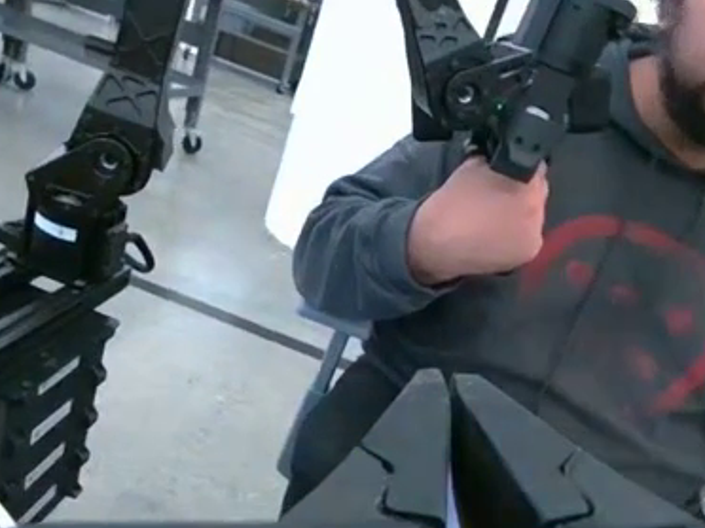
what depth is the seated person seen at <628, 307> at Along the camera's viewing axis, the seated person seen at <628, 307> is 60.4 cm out.
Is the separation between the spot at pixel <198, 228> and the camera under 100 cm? No
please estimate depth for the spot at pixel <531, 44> From the lens, the spot at pixel <531, 44> is about 44.1 cm away.
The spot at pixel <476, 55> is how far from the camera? The spot at pixel <476, 55> sits 44.8 cm from the camera.
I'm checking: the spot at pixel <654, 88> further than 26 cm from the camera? Yes
